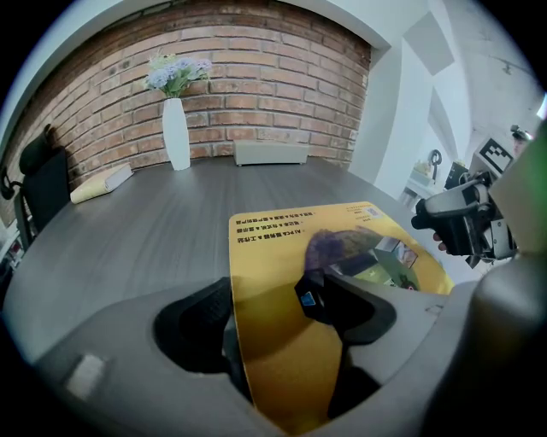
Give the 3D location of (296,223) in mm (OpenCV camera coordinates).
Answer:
(27, 10, 176)

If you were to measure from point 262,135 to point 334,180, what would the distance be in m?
0.337

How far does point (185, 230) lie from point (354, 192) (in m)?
0.349

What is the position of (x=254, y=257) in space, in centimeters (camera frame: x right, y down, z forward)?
(-2.3, 4.3, 12.8)

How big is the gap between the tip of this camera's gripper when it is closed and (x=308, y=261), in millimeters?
32

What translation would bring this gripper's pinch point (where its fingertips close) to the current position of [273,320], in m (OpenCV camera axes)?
(-0.010, 0.027, -0.027)

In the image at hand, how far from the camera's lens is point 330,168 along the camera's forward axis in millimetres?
438

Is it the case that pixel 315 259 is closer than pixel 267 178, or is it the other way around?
pixel 315 259

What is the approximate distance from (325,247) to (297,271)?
0.049m

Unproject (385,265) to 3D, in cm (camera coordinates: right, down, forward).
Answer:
(13.4, 6.0, 12.4)

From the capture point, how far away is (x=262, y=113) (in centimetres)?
41.3

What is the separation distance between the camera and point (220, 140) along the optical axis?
0.428 m

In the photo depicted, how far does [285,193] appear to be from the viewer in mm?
246

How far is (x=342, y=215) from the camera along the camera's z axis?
0.200m

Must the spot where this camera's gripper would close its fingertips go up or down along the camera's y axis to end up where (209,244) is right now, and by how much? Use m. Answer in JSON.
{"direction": "up", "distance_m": 0.020}

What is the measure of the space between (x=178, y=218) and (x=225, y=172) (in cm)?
19.6

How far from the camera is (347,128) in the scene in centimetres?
52.9

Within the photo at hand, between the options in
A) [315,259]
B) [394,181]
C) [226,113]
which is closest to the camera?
[315,259]

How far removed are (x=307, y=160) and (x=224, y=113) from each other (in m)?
0.369

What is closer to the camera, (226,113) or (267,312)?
(267,312)

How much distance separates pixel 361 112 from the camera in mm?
487

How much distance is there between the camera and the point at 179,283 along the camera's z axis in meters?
0.096

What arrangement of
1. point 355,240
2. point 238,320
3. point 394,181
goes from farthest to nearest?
1. point 394,181
2. point 355,240
3. point 238,320

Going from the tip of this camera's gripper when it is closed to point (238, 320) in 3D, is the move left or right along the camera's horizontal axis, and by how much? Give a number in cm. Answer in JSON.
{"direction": "left", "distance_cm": 3.7}

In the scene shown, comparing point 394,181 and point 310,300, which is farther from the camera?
point 394,181

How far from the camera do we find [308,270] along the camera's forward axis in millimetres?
119

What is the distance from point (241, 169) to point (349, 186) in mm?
303
